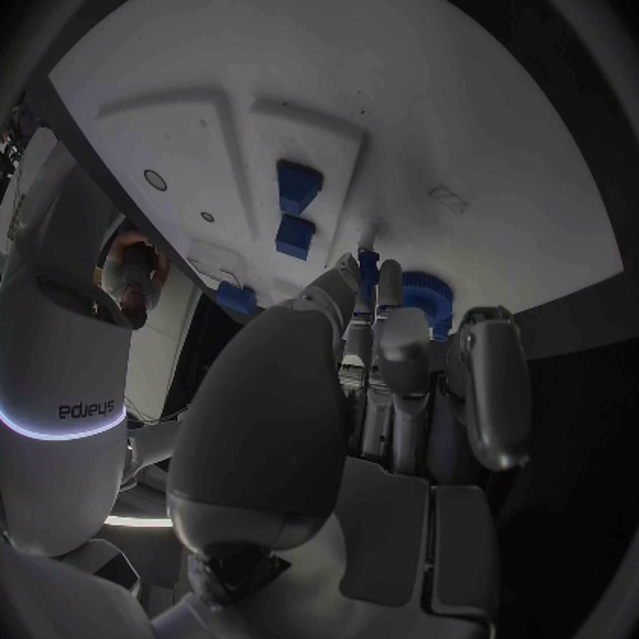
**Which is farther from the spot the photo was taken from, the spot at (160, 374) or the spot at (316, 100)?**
the spot at (160, 374)

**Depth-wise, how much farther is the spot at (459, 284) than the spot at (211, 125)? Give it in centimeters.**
6.0 centimeters

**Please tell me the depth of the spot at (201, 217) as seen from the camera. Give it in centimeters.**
15.8 centimeters

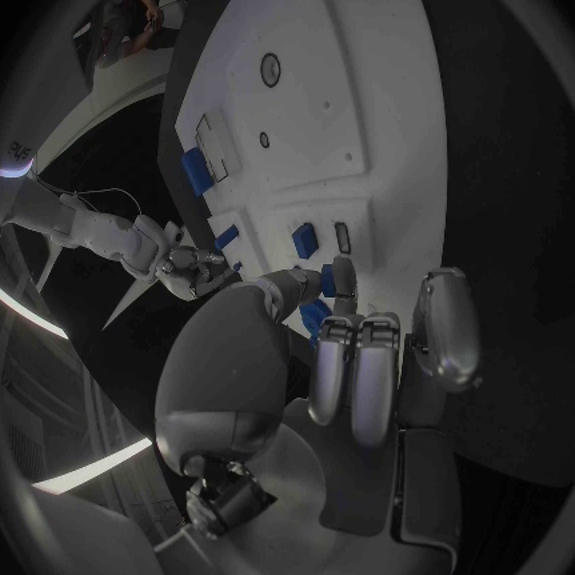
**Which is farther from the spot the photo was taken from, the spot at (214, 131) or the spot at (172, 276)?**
the spot at (172, 276)

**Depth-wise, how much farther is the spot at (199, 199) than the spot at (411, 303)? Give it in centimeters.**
25.9 centimeters

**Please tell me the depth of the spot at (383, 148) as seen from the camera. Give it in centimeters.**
9.2 centimeters

